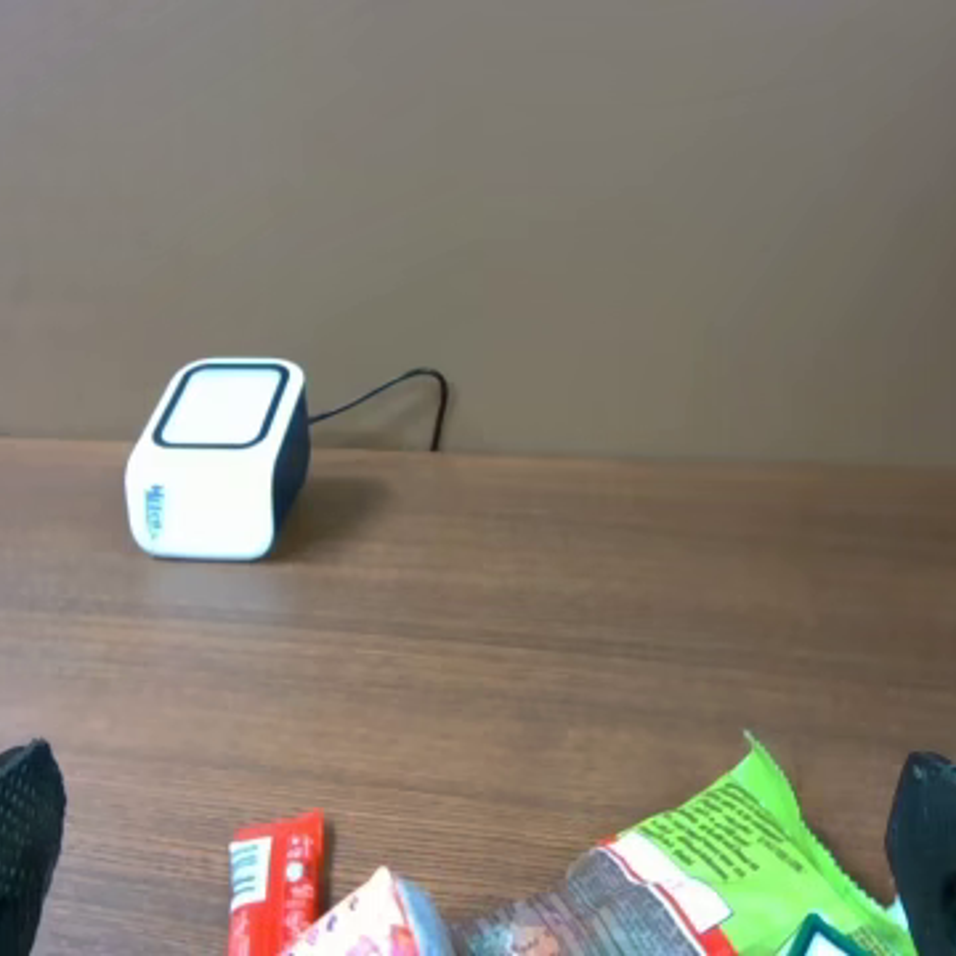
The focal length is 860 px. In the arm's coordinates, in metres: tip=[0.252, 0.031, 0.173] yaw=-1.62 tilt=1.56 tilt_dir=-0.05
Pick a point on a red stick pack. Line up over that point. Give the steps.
Red stick pack: at (274, 848)
Going straight down, the gripper lands: below the image
Offset right in the image ≈ -0.076 m
Offset up in the image ≈ 0.148 m
Image right, in the arm's axes = (cos(yaw), sin(yaw)) = (cos(-1.62), sin(-1.62)) = (-0.049, -0.999)
Image up, in the arm's axes = (-sin(yaw), cos(yaw)) = (0.999, -0.049)
Move = offset right × image right + offset up × image up = -0.076 × (-0.049, -0.999) + 0.148 × (0.999, -0.049) = (0.152, 0.069) m
New position = tip + move = (0.252, 0.031) + (0.152, 0.069) = (0.404, 0.100) m
Distance to move = √(0.152² + 0.069²) = 0.167 m
Lined up already (within 0.02 m)? 0.167 ≥ 0.02, so no
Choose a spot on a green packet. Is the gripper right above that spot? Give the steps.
Green packet: at (710, 880)
Going straight down, the gripper lands: below the image
Offset right in the image ≈ 0.069 m
Offset up in the image ≈ 0.117 m
Image right, in the arm's axes = (cos(yaw), sin(yaw)) = (cos(-1.62), sin(-1.62)) = (-0.049, -0.999)
Image up, in the arm's axes = (-sin(yaw), cos(yaw)) = (0.999, -0.049)
Move = offset right × image right + offset up × image up = 0.069 × (-0.049, -0.999) + 0.117 × (0.999, -0.049) = (0.114, -0.075) m
New position = tip + move = (0.252, 0.031) + (0.114, -0.075) = (0.366, -0.044) m
Distance to move = √(0.114² + (-0.075)²) = 0.136 m
Lined up (within 0.02 m)? 0.136 ≥ 0.02, so no
